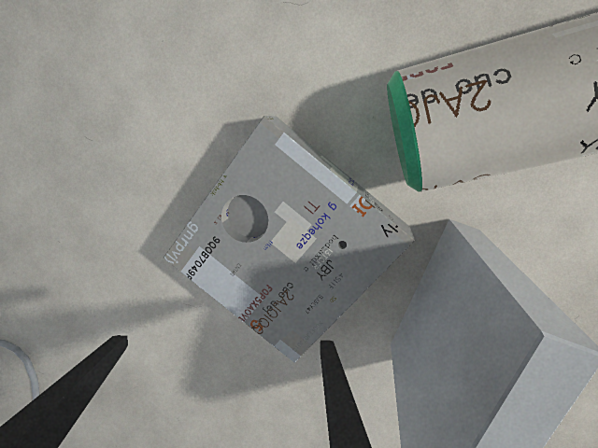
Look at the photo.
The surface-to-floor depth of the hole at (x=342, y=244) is 0.5 centimetres.
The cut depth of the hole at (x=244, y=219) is 0.9 centimetres.
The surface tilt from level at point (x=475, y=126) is 6°.
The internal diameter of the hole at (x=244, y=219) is 2.5 centimetres.
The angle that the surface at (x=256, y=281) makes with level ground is 0°.
